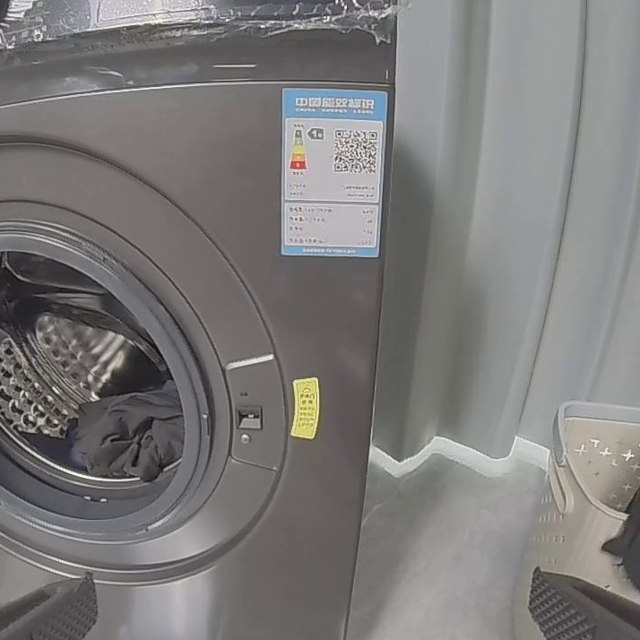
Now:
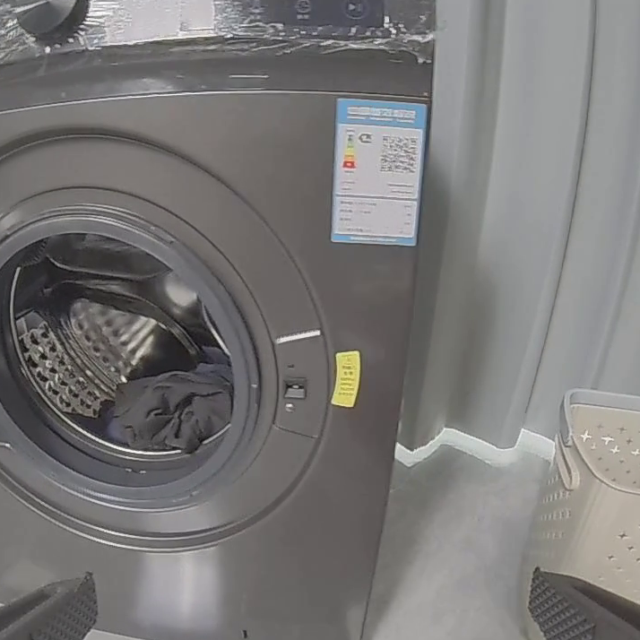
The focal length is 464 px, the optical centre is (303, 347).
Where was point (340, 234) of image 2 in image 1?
[290, 246]
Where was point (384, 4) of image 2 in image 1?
out of view
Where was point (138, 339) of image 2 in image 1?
[110, 352]
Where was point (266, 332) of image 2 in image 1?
[215, 357]
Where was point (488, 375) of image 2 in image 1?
[478, 382]
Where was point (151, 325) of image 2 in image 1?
[120, 340]
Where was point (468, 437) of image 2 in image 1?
[460, 447]
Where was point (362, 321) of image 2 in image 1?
[321, 344]
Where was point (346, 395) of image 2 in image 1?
[306, 426]
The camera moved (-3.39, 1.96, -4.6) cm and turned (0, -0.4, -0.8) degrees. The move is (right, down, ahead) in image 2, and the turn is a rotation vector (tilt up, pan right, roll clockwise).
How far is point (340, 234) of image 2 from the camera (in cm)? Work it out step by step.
Match in image 1: (290, 246)
Lens distortion: small
With the camera's turn undone = (290, 246) rotated by (0, 0.4, 0.8) degrees = (295, 246)
Disparity in x = 295 - 340 = -45 px
Pixels from centre = 295 - 303 = -8 px
Depth = (focal length * move right - pixels from centre * move ahead) / disparity = (464 * (-3.39) - (-8) * (-4.6)) / (-45) = (-1572.96 - 36.8) / (-45) = -1609.76 / (-45) = 35.8 cm
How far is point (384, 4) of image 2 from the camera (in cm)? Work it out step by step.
Match in image 1: out of view, so can't triangulate
Estimated depth ≈ 28.3 cm
